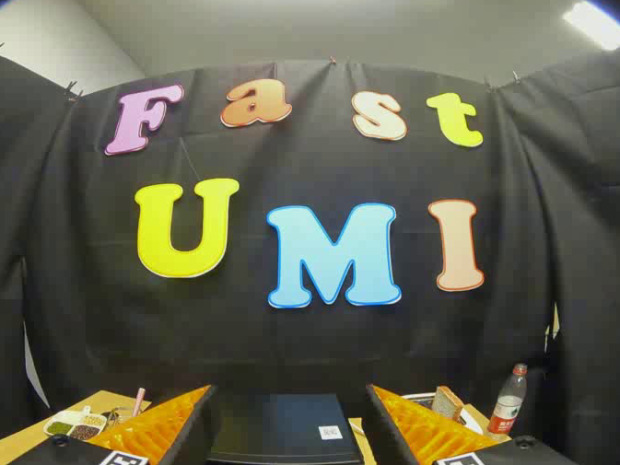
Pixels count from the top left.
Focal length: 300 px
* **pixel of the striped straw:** Not in view
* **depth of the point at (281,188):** 80.1 cm
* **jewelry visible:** No
